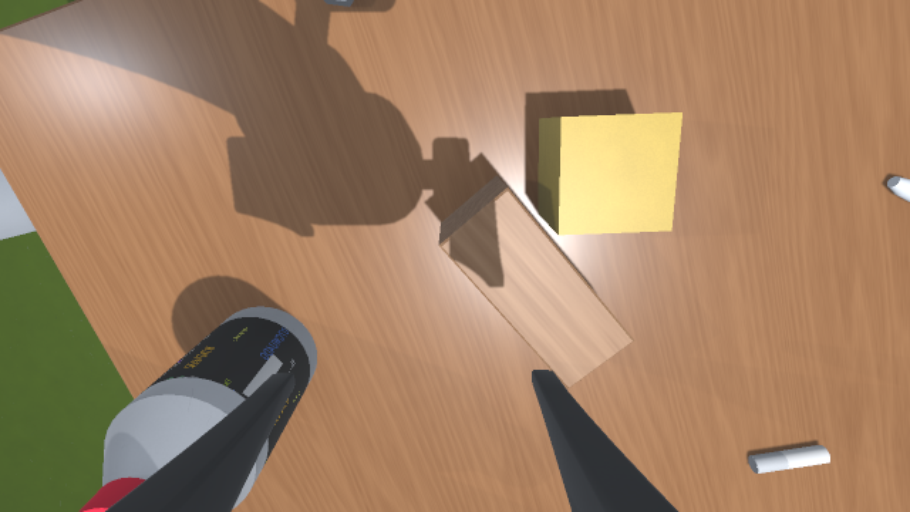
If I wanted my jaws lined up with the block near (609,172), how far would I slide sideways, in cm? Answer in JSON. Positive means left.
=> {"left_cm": -8.0}
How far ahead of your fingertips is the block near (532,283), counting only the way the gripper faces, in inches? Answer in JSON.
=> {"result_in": 2.3}
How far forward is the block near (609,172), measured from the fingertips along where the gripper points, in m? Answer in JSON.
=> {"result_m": 0.057}
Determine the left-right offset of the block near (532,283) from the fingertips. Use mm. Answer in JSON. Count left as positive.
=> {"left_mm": -50}
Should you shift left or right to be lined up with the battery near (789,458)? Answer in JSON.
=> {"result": "right"}
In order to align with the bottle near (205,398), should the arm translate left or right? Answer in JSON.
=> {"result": "left"}
